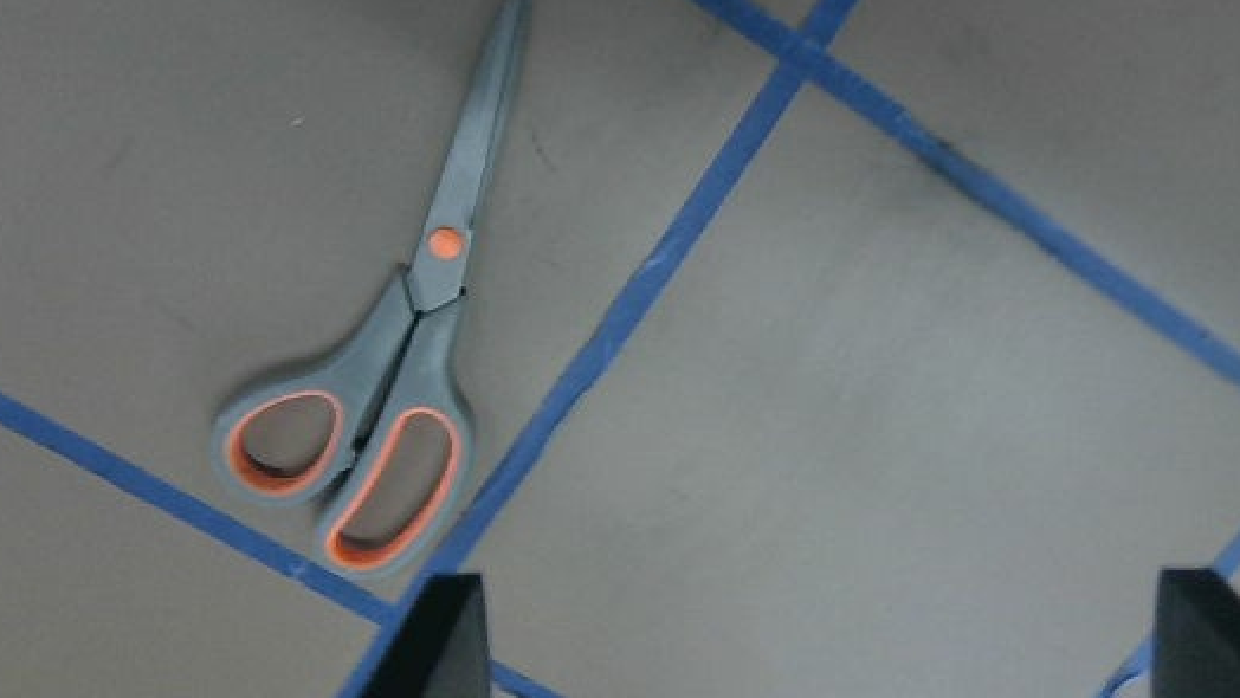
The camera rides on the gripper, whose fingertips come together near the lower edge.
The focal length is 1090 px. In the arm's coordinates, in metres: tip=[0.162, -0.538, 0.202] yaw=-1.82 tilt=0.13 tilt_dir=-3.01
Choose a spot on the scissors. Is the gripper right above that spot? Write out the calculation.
Scissors: pixel (386, 398)
Spot straight below the gripper: (734, 318)
Gap right in the picture ≈ -0.110 m
Gap up in the picture ≈ -0.019 m
Picture right, in the arm's axes = (cos(yaw), sin(yaw)) = (cos(-1.82), sin(-1.82)) = (-0.247, -0.969)
Picture up, in the arm's axes = (-sin(yaw), cos(yaw)) = (0.969, -0.247)
Move = gap right · picture right + gap up · picture up = -0.110 · (-0.247, -0.969) + (-0.019) · (0.969, -0.247) = (0.009, 0.111) m
New position = tip + move = (0.162, -0.538) + (0.009, 0.111) = (0.171, -0.427) m
Length of the move = √(0.009² + 0.111²) = 0.111 m
Lined up (within 0.02 m)? 0.111 ≥ 0.02, so no
